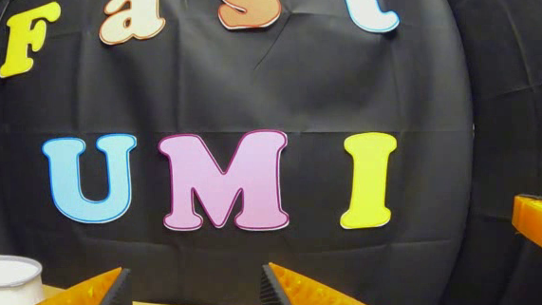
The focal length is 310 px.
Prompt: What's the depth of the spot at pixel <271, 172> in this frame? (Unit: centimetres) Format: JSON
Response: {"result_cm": 88.9}

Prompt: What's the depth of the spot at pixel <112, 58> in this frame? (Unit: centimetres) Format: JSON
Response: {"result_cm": 86.7}

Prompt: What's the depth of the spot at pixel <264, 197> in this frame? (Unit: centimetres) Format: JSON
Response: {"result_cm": 88.8}

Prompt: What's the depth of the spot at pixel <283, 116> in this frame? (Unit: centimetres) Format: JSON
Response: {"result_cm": 89.8}

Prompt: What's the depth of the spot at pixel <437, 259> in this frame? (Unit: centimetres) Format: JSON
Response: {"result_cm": 87.3}

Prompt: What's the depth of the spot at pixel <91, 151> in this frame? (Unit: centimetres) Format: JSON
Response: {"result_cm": 85.0}

